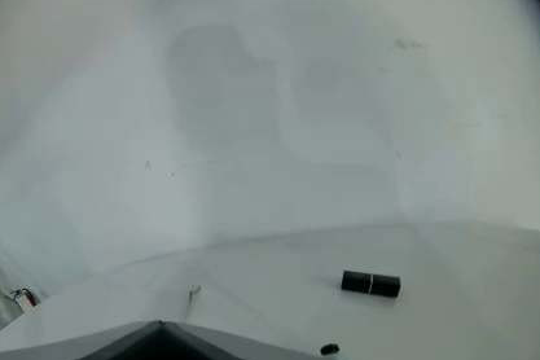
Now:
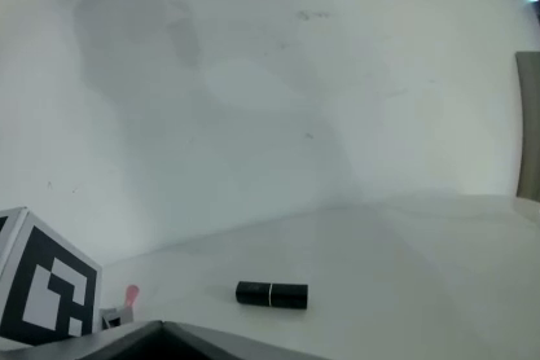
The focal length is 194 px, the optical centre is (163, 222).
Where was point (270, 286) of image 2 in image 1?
[371, 276]
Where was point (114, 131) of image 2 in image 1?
[228, 123]
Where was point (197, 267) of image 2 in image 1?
[295, 258]
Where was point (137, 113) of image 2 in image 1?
[254, 109]
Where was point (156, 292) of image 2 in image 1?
[258, 275]
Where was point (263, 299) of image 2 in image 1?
[364, 287]
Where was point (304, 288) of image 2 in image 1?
[398, 280]
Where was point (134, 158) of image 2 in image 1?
[243, 151]
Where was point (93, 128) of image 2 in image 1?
[207, 118]
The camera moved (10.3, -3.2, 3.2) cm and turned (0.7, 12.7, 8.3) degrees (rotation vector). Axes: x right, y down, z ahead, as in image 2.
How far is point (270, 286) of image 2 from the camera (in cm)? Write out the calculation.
Match in image 1: (371, 276)
Lens distortion: too large to triangulate
Depth ≈ 17.7 cm
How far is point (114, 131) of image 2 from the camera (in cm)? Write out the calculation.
Match in image 1: (228, 123)
Lens distortion: too large to triangulate
Depth ≈ 31.7 cm
